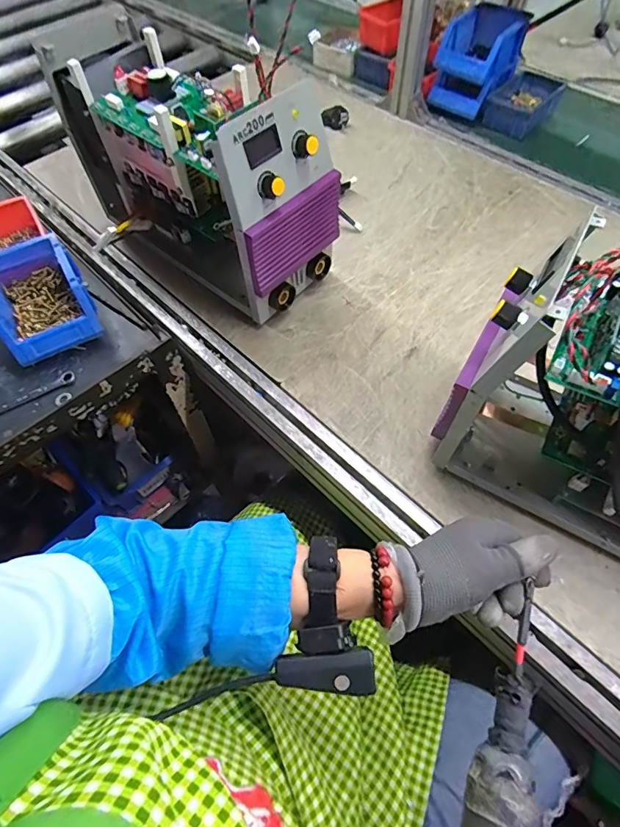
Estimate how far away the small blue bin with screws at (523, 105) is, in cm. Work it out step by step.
Opposite edges: (534, 73), (509, 137)
Physical size ≈ 13.2 cm
Size in pixels = √((534 - 509)² + (137 - 73)²) = 69 px
Focal length ≈ 430 px
Distance = focal length × physical size / size in pixels = 430 × 13.2 / 69 = 82.3 cm
